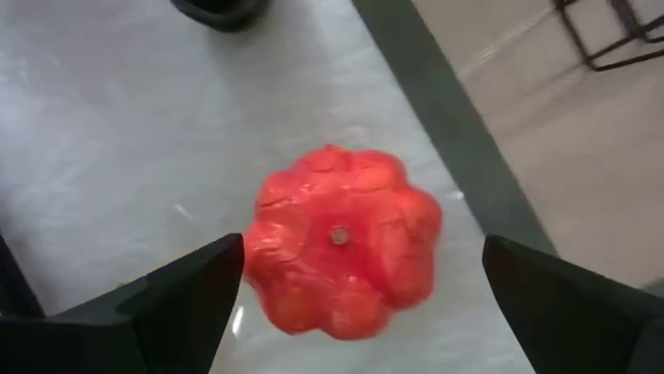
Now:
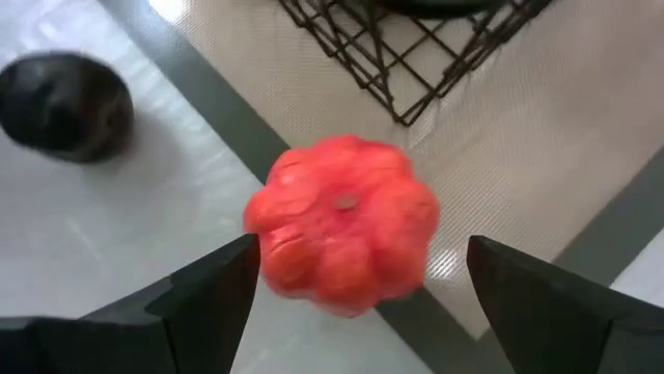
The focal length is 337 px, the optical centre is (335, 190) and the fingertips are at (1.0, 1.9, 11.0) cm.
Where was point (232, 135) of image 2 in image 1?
[382, 32]
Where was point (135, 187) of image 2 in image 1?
[265, 69]
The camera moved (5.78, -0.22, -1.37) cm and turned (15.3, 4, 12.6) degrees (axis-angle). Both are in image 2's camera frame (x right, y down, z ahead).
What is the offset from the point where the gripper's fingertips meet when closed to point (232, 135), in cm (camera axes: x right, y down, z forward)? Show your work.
Same point in image 1: (382, 32)
Lens distortion: small
With the camera's turn undone = (382, 32) rotated by (-15.3, -4, -12.6) degrees = (332, 128)
Shift in x = 332 - 232 = 100 px
Pixels from centre = 332 - 335 = -3 px
Depth = (focal length * move right - pixels from centre * move ahead) / shift = (337 * 5.78 - (-3) * (-1.37)) / 100 = (1947.86 - 4.11) / 100 = 1943.75 / 100 = 19.4 cm
Right of the camera = (x - centre x) * depth / focal length = (232 - 335) * 19.4 / 337 = -5.9 cm
Down from the camera = (y - centre y) * depth / focal length = (135 - 190) * 19.4 / 337 = -3.2 cm
Offset = (right, down, depth) - fingertips = (-5.9, -3.2, 19.4) - (1.0, 1.9, 11.0) = (-6.9, -5.1, 8.4) cm
Between the fingers? no
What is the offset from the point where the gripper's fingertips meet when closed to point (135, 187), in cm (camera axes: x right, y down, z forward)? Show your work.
Same point in image 1: (265, 69)
Lens distortion: small
With the camera's turn undone = (265, 69) rotated by (-15.3, -4, -12.6) degrees = (230, 182)
Shift in x = 230 - 135 = 95 px
Pixels from centre = 230 - 335 = -105 px
Depth = (focal length * move right - pixels from centre * move ahead) / shift = (337 * 5.78 - (-105) * (-1.37)) / 95 = (1947.86 - 143.85) / 95 = 1804.01 / 95 = 19.0 cm
Right of the camera = (x - centre x) * depth / focal length = (135 - 335) * 19.0 / 337 = -11.3 cm
Down from the camera = (y - centre y) * depth / focal length = (187 - 190) * 19.0 / 337 = -0.2 cm
Offset = (right, down, depth) - fingertips = (-11.3, -0.2, 19.0) - (1.0, 1.9, 11.0) = (-12.3, -2.1, 8.0) cm
Between the fingers? no
